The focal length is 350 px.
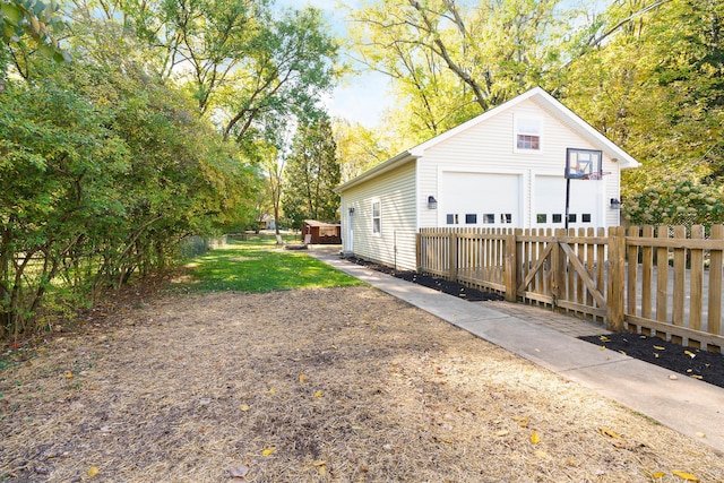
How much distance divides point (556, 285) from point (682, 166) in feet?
40.7

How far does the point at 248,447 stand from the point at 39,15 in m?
2.31

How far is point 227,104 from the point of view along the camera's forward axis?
16.9m

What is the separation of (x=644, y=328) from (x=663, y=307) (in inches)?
15.9

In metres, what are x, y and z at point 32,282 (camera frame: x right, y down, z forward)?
(-3.97, 0.49, 4.22)

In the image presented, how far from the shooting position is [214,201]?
7.57m

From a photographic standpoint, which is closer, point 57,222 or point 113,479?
point 113,479

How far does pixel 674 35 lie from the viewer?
554 inches

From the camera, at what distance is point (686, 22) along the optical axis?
46.2 ft

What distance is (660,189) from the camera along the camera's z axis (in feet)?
37.8

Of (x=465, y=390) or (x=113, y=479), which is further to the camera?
(x=465, y=390)

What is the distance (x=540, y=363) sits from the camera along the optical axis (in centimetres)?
336

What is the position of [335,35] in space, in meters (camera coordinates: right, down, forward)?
(-1.29, -10.01, 17.06)

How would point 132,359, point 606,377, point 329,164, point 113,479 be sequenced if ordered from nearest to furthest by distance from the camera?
point 113,479, point 606,377, point 132,359, point 329,164

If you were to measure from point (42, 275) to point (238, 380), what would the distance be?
3.05 m

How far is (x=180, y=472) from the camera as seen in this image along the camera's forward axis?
1962 mm

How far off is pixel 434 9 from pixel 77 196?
18825mm

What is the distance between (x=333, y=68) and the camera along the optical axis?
17.3m

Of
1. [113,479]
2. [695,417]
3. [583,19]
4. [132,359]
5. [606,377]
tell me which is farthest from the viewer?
[583,19]

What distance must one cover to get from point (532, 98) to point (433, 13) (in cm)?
1004

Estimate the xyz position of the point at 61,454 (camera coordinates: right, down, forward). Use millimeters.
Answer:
(-1829, 1295, 2137)

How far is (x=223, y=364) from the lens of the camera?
351 cm
